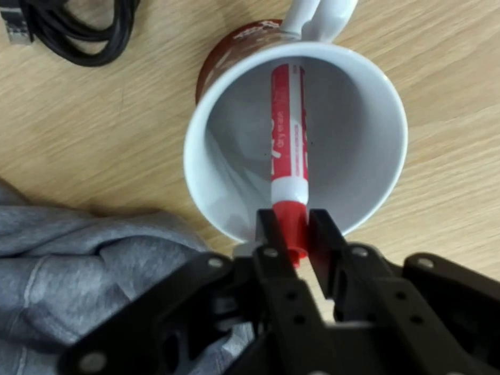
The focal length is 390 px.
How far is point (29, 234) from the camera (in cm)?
23.3
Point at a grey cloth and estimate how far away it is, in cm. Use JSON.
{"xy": [8, 273], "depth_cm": 22.4}
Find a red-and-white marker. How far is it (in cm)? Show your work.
Location: (289, 129)
Edge pixels: (272, 164), (307, 164)
Span in the image = 307 - 272 = 35 px
Actual span ≈ 1.5 cm
Depth = focal length · actual span / span in the image = 390 · 1.5 / 35 = 16.7 cm
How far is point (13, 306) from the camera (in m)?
0.23
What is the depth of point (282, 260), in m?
0.12
